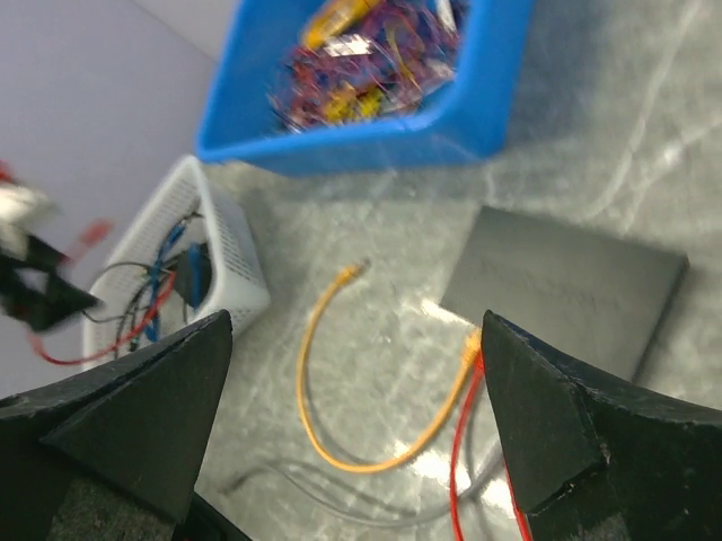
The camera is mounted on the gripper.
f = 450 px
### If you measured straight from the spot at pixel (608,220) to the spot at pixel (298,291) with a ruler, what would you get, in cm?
About 35.3 cm

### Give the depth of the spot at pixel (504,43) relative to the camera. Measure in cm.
About 37.9 cm

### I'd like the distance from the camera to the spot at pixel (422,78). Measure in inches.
About 18.2 in

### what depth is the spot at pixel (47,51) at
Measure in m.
About 0.680 m

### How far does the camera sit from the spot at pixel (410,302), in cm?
About 44.1 cm

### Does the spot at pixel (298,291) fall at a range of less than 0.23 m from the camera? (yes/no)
No

